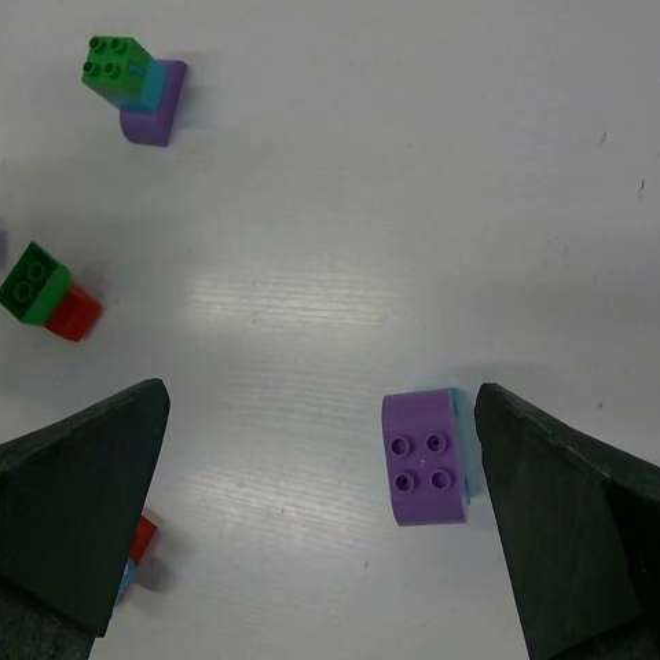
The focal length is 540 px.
relative to the green brick @ (35, 285), is the purple brick @ (424, 429) left or right in the picture? Return JSON. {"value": "right"}
With fingers that open to 60 millimeters, is the green brick @ (35, 285) too wide for the gripper to close around it? Return JSON. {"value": false}
Looking at the purple brick @ (424, 429), would the green brick @ (35, 285) have to come closer to the camera or go farther from it to end up there? Return JSON. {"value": "closer"}
